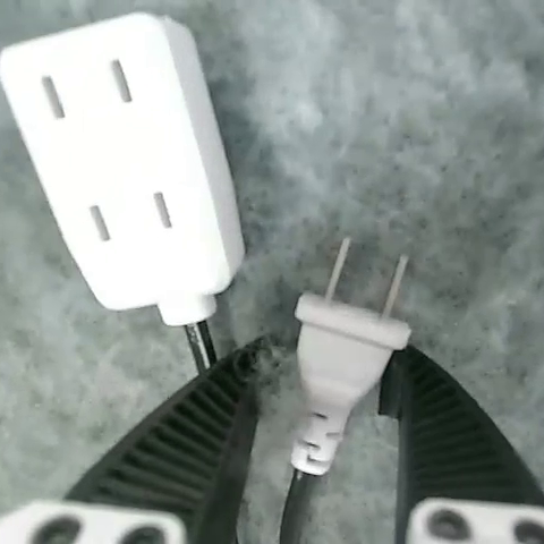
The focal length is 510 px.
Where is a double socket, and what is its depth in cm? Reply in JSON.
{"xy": [122, 159], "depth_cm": 8.8}
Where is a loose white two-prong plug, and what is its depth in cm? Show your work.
Location: (342, 340)
Edge pixels: (299, 331), (379, 381)
Size in the image = √((379 - 299)² + (381 - 331)²) = 94 px
Physical size ≈ 2.1 cm
Distance = focal length · physical size / size in the image = 510 · 2.1 / 94 = 11.4 cm
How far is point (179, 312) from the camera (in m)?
0.105
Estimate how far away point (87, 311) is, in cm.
11.6
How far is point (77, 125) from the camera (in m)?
0.086
